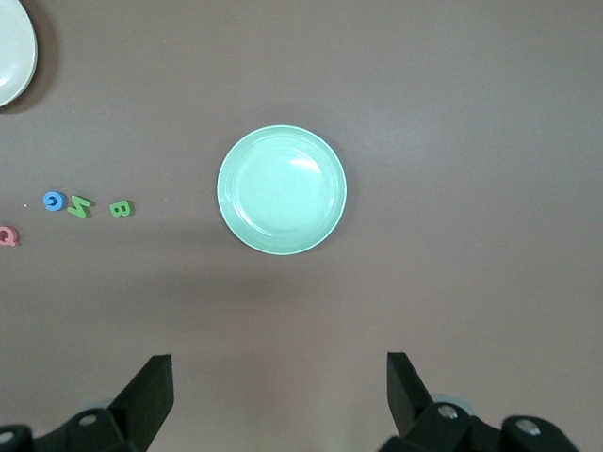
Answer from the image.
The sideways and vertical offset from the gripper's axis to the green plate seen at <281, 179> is 2.1 cm to the left and 8.7 cm up.
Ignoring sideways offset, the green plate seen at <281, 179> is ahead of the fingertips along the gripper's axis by 42.8 cm.
